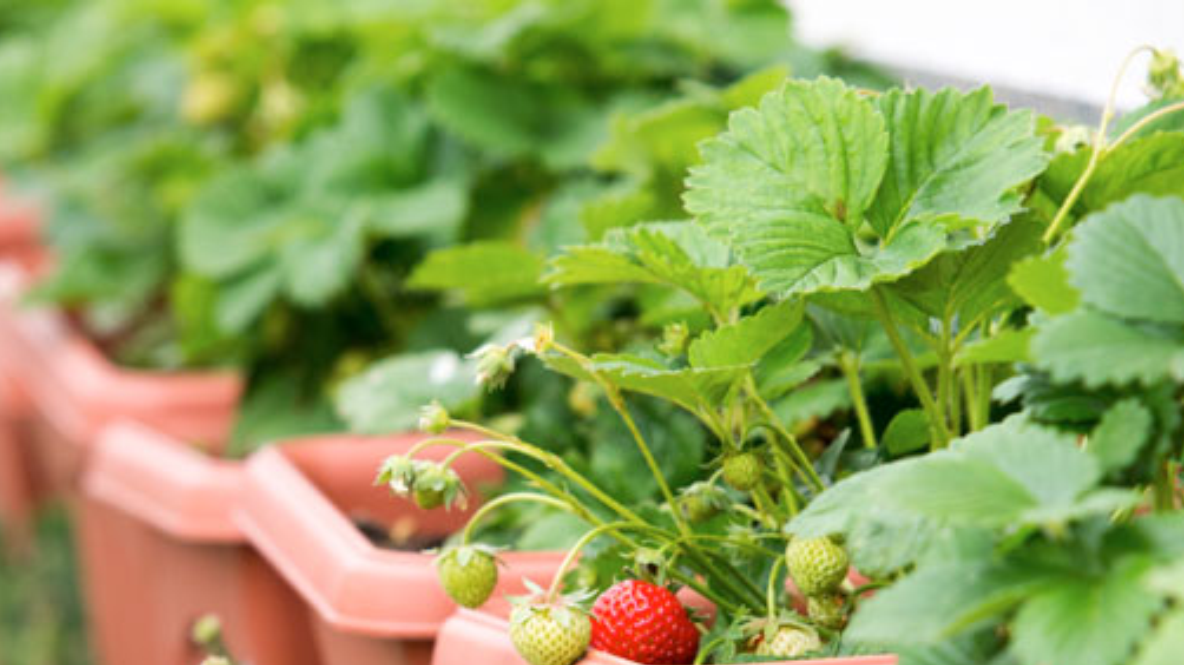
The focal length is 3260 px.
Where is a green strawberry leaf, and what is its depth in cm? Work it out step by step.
Location: (859, 182)
Edge pixels: (689, 206), (1043, 154)
Span in pixels = √((1043 - 689)² + (206 - 154)²) = 358 px
Actual span ≈ 10.0 cm
Depth = focal length · actual span / span in pixels = 3260 · 10.0 / 358 = 91.1 cm
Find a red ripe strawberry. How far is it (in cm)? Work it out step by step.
Location: (645, 626)
Edge pixels: (593, 604), (696, 647)
Span in pixels = √((696 - 593)² + (647 - 604)²) = 112 px
Actual span ≈ 3.2 cm
Depth = focal length · actual span / span in pixels = 3260 · 3.2 / 112 = 93.1 cm
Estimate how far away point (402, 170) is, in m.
1.383
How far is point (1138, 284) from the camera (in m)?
0.799
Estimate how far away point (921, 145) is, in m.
0.921
